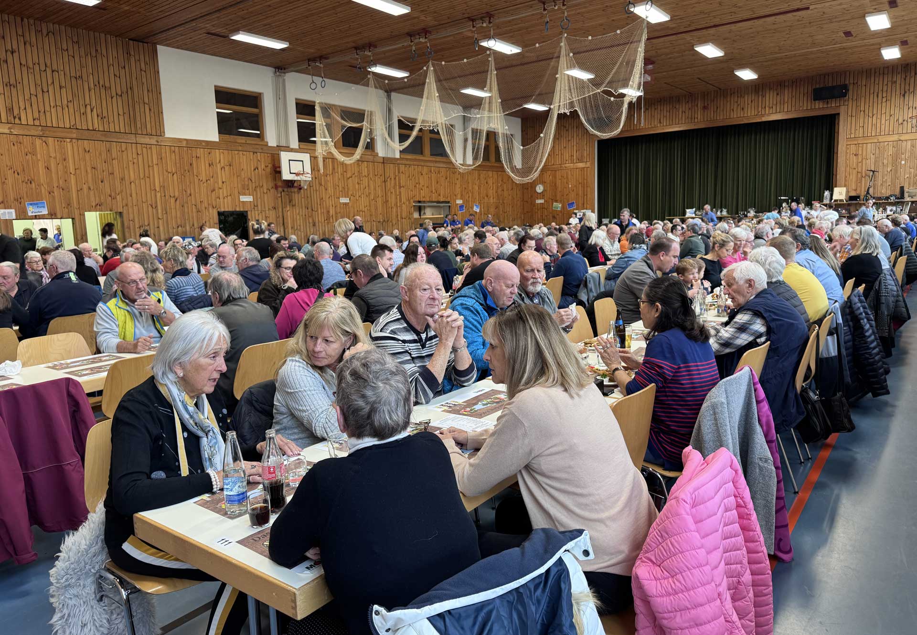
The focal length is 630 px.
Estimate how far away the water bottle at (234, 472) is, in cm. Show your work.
Endpoints: (234, 430), (233, 515)
Real size ~ 25.8 cm
Size in the image = sqrt((234 - 233)**2 + (515 - 430)**2) = 85 px
Depth = focal length * real size / size in the image = 630 * 25.8 / 85 = 191.2 cm
